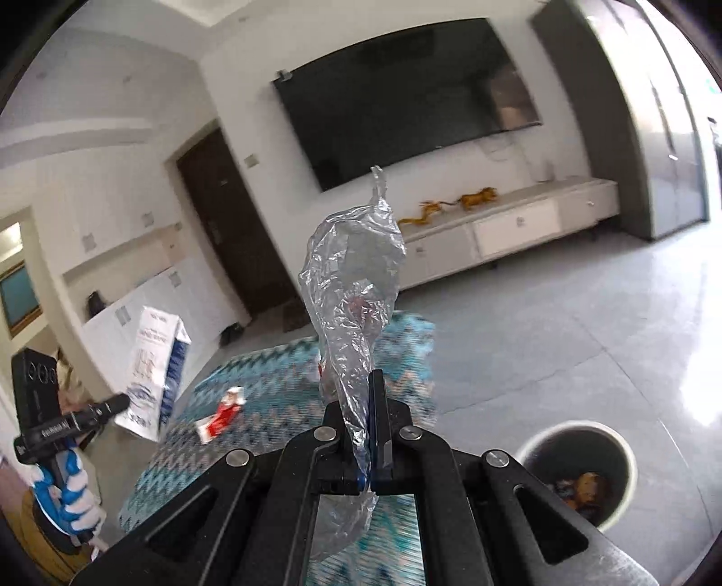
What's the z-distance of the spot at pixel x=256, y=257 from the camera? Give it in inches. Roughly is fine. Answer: about 102 inches
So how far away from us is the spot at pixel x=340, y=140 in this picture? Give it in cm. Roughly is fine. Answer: about 148 centimetres
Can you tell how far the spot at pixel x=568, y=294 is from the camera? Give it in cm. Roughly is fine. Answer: about 109 centimetres
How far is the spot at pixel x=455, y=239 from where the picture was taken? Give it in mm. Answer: about 1468 millimetres
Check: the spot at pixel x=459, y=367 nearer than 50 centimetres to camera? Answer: no
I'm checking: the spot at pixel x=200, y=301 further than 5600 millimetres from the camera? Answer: no
